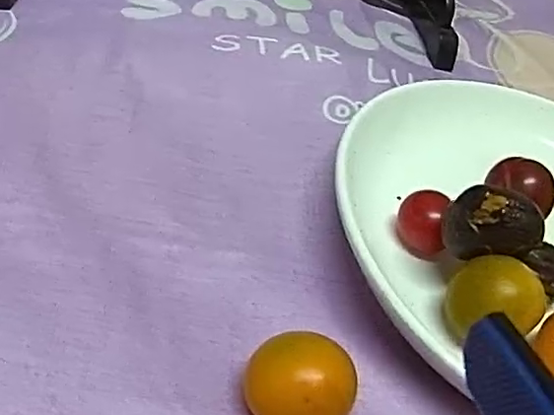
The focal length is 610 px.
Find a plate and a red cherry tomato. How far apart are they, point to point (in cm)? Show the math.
Plate: at (441, 134), depth: about 33.6 cm
Red cherry tomato: at (418, 223), depth: about 25.9 cm
Gap in the image plane: about 5.7 cm
Depth gap = 33.6 - 25.9 = 7.7 cm
Distance = sqrt(gap in the image plane^2 + depth gap^2) = sqrt(5.7^2 + 7.7^2) = 9.6 cm
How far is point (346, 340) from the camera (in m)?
0.229
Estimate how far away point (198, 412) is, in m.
0.195
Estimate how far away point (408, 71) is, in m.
0.415
